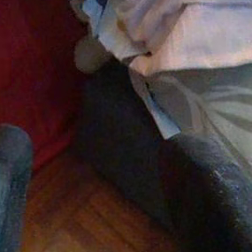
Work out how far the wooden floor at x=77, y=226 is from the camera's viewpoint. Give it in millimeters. Roughly 582mm from the viewpoint.
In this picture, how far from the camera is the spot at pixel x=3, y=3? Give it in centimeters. Estimated at 35.4cm.
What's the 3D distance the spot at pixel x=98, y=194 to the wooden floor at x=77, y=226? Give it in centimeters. ~6.7cm
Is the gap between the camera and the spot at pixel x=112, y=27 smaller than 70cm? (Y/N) Y
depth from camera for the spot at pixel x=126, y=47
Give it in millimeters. Its depth is about 333mm.
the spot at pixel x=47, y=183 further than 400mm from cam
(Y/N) Y
